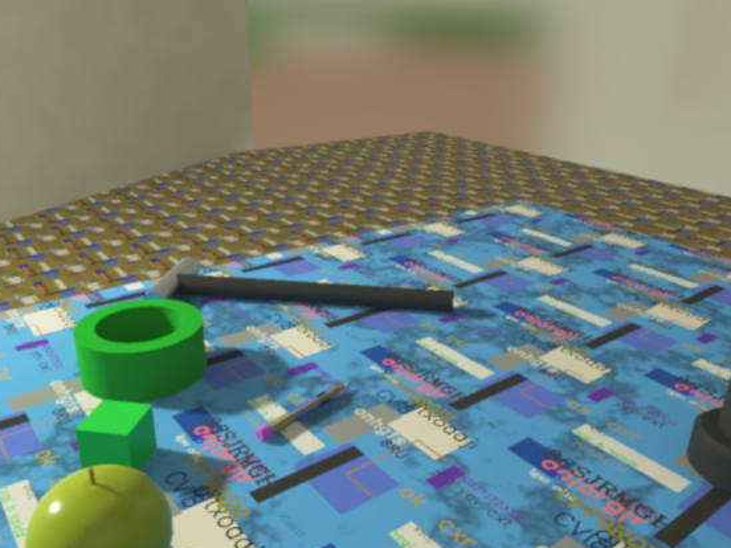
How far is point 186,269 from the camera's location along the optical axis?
783 mm

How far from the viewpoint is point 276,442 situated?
511 millimetres

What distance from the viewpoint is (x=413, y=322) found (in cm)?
71.8

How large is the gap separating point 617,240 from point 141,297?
27.30 inches

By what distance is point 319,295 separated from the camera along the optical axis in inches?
29.16

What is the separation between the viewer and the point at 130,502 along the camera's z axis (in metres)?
0.35

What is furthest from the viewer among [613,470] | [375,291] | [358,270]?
[358,270]

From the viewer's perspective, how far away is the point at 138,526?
348 millimetres

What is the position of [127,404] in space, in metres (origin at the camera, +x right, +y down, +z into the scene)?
(-0.177, 0.097, 0.488)

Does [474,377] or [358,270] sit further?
[358,270]

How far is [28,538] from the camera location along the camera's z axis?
346mm

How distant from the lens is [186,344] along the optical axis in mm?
569

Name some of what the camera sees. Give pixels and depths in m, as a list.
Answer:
- pencil (297, 413): 0.534 m
- hammer (295, 290): 0.743 m
- block (117, 434): 0.454 m

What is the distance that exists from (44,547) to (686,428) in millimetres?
479

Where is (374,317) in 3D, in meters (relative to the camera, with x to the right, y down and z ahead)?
(0.010, 0.048, 0.728)

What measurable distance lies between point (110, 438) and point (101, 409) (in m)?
0.03

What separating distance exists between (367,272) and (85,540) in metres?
0.56

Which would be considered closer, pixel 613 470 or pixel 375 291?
pixel 613 470
